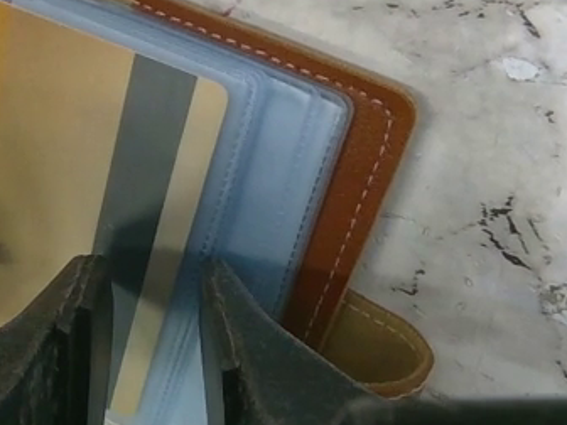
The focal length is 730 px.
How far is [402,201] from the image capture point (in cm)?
13.7

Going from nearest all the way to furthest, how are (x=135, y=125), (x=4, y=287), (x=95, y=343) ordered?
(x=95, y=343) → (x=135, y=125) → (x=4, y=287)

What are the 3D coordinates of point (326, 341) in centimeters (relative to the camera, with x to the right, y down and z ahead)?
(0.8, 2.5, 14.8)

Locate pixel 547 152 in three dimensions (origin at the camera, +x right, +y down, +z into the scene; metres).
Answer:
(0.042, -0.010, 0.124)

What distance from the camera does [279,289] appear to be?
145 mm

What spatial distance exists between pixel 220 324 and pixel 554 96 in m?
0.06

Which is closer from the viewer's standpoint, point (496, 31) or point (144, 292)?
point (496, 31)

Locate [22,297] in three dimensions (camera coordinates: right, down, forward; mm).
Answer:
(-62, 20, 167)

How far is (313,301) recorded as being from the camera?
14.4cm

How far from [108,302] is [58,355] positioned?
0.04 metres

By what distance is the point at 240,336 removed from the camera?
0.329 feet

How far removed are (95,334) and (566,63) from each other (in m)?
0.09

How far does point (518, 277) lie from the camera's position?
13.4 centimetres

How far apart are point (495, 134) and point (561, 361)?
0.139 feet

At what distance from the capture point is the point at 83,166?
150mm

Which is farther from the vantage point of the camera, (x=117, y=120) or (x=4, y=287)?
(x=4, y=287)

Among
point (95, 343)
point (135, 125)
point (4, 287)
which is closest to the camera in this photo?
point (95, 343)

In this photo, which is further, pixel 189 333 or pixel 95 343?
pixel 189 333

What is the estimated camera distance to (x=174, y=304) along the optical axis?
15.6 centimetres

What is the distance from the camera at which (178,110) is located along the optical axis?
138 mm

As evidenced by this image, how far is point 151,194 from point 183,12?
0.04 metres

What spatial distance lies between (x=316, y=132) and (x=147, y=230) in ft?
0.14

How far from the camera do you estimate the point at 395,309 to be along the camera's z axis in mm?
145
